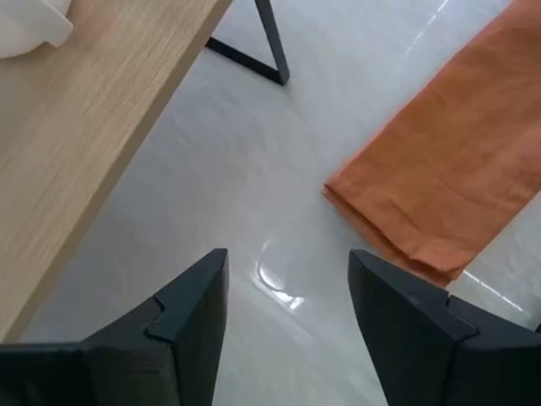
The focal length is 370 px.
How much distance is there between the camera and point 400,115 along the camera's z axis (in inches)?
11.31

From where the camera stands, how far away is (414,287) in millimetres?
82

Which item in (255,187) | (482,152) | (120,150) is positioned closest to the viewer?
(120,150)

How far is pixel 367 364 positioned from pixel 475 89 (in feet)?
0.740

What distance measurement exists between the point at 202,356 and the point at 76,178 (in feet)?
0.480

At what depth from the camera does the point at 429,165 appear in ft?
0.902

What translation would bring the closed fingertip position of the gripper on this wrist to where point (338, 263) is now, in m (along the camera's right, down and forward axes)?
(0.046, 0.030, 0.182)

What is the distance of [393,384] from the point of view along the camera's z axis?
0.083 metres

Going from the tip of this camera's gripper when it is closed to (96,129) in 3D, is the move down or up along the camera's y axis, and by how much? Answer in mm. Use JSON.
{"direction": "up", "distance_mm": 56}

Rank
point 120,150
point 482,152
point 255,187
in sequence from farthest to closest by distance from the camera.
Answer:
point 255,187
point 482,152
point 120,150

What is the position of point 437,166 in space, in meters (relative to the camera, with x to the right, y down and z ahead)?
(0.125, -0.027, 0.274)

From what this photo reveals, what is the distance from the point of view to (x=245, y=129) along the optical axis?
1.061ft

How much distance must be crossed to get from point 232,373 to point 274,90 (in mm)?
242

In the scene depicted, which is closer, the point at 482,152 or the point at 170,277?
the point at 482,152

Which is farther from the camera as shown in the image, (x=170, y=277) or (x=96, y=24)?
(x=170, y=277)

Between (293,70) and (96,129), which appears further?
(293,70)

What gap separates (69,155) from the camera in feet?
0.605

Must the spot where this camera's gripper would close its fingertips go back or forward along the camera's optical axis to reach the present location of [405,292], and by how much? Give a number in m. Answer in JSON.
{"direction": "back", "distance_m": 0.031}

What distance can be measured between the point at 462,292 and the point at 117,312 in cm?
28.4

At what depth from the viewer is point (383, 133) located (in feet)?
0.939

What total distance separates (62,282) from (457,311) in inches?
13.97

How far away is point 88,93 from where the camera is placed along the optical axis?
18.8 cm

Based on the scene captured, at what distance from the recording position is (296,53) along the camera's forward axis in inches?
12.79

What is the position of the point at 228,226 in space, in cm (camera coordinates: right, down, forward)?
(-3.6, 2.0, 31.3)

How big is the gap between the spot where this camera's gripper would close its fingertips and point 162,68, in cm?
12.9

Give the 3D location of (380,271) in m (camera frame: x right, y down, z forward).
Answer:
(0.027, 0.017, 0.092)

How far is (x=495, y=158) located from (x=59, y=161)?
0.283 metres
